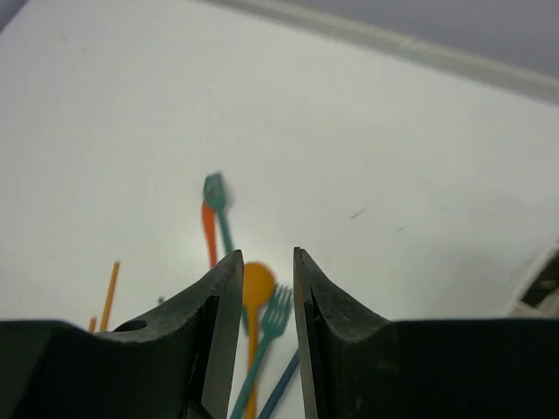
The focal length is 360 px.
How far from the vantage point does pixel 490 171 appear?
0.336 m

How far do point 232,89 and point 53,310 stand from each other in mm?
319

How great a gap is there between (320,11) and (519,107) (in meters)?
0.267

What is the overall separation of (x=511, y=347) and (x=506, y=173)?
360 millimetres

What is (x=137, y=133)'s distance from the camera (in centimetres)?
44.1

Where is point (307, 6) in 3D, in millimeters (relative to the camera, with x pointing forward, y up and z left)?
(468, 267, -38)

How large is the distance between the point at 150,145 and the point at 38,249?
0.176 metres

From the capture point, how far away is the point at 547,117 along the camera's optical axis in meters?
0.345

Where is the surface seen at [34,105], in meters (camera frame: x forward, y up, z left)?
(0.498, 0.146, 0.344)

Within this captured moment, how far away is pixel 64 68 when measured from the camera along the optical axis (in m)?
0.513

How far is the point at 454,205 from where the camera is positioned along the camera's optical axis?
0.332 m

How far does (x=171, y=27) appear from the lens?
49.8cm

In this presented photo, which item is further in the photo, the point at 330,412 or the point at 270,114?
the point at 270,114

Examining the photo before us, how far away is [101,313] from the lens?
366 millimetres

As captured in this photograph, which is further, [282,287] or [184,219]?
[184,219]

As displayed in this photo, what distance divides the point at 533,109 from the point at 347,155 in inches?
7.35

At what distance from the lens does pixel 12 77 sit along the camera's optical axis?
0.530 meters

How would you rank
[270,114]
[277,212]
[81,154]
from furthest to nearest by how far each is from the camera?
[81,154]
[270,114]
[277,212]

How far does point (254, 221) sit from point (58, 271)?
22.9 centimetres

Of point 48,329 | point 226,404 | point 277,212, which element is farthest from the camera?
point 277,212

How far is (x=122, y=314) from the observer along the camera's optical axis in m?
0.361

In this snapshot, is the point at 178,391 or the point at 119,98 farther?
the point at 119,98

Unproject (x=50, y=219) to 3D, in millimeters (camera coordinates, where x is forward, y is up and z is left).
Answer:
(422, -12, 273)
